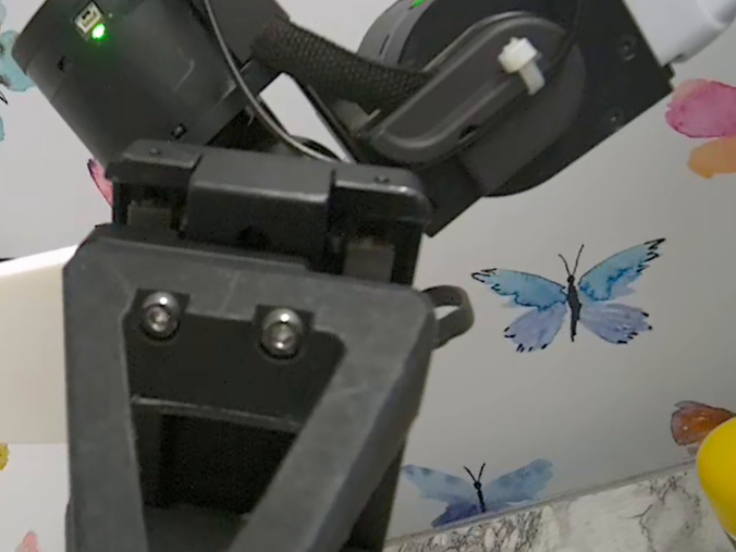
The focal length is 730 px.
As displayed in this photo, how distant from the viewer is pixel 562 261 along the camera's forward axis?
705 millimetres

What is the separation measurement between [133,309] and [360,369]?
0.036m

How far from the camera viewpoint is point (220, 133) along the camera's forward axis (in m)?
0.191

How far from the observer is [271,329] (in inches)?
4.50

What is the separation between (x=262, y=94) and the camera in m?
0.203

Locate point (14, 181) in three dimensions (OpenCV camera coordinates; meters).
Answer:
(-0.365, -0.093, 0.700)

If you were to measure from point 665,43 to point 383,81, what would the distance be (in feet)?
0.223

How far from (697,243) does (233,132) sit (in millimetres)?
575

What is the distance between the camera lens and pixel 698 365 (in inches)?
29.08

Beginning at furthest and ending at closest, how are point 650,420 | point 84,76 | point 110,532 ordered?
1. point 650,420
2. point 84,76
3. point 110,532

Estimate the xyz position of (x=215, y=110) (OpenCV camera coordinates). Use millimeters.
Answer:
(-40, -40, 187)

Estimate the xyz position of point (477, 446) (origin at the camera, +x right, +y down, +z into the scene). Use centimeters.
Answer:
(9.7, 15.9, 79.3)

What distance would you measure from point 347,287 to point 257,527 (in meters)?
0.047

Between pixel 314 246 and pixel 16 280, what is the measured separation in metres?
0.062

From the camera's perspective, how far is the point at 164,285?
4.57 inches

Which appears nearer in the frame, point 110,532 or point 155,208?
point 110,532

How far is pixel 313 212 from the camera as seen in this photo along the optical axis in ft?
0.435

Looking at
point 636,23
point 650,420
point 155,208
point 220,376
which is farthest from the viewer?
point 650,420

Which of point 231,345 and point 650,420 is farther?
point 650,420

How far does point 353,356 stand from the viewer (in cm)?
11.4

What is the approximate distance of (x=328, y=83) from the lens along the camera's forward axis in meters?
0.193
